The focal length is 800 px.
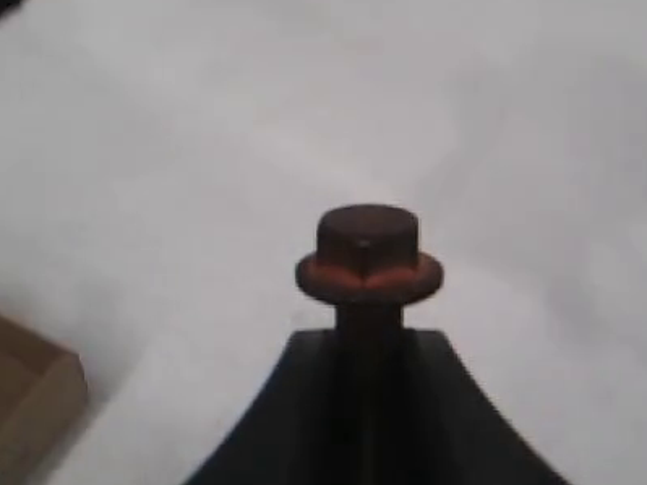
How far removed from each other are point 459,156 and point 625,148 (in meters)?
0.110

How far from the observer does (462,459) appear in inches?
3.24

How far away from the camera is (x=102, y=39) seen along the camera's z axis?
1.610 ft

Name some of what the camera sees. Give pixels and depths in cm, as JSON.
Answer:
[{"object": "bolt", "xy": [368, 257], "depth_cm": 10.4}]

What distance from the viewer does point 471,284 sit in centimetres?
43.5

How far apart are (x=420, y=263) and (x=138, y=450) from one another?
0.294 metres

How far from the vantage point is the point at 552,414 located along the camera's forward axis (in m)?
0.404

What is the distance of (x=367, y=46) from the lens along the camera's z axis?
51.4 centimetres

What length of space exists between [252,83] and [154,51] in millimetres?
63

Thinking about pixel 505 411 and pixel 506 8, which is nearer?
pixel 505 411

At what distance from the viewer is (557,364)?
418mm

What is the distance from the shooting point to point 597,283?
44.5 cm

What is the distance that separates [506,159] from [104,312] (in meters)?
0.247

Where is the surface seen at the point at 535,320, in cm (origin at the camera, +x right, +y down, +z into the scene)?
(11.4, 4.1, 42.9)

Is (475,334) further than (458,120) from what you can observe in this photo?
No

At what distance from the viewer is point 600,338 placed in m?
0.429

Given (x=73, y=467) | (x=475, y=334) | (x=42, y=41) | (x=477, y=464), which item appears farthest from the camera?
(x=42, y=41)

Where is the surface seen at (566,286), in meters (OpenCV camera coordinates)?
(0.135, 0.024, 0.442)
